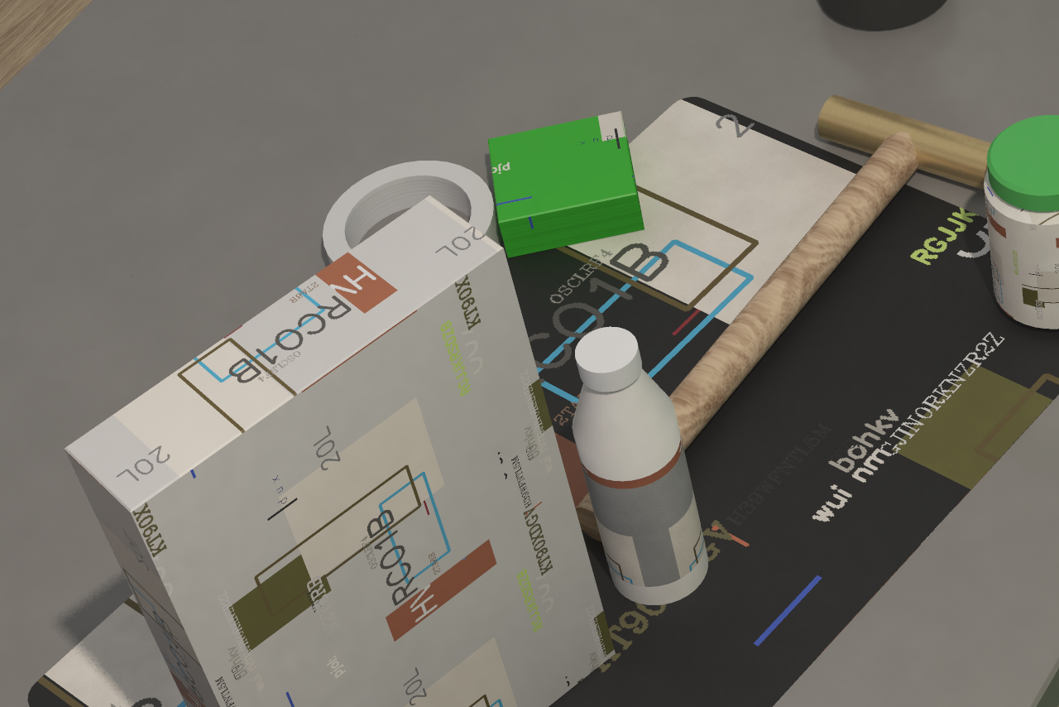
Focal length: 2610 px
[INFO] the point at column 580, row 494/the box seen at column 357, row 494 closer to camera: the box seen at column 357, row 494
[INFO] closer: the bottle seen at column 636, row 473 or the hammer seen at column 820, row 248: the bottle
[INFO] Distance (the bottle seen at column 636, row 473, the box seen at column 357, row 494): 0.2 m
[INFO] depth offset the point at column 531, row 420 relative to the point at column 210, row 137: -0.5 m
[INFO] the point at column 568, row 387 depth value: 1.4 m
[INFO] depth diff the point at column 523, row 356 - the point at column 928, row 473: -0.2 m
